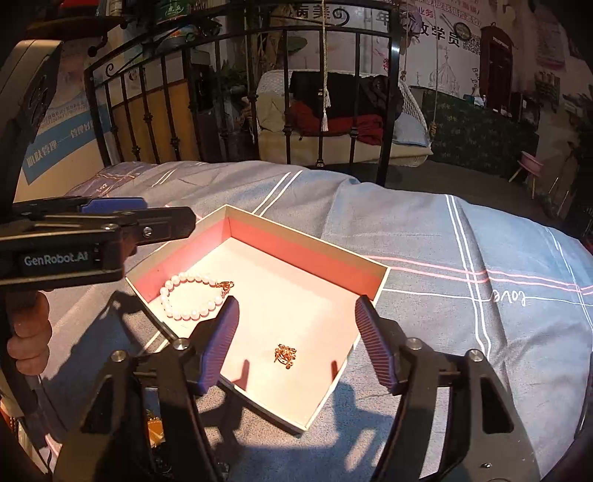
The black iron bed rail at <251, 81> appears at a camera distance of 59.3 cm.
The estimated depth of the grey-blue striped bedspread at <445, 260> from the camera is 24.6 cm.
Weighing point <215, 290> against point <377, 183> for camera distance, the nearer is point <215, 290>.
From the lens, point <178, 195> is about 37.0 cm away.
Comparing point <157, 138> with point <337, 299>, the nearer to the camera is point <337, 299>.
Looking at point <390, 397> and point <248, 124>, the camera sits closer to point <390, 397>.
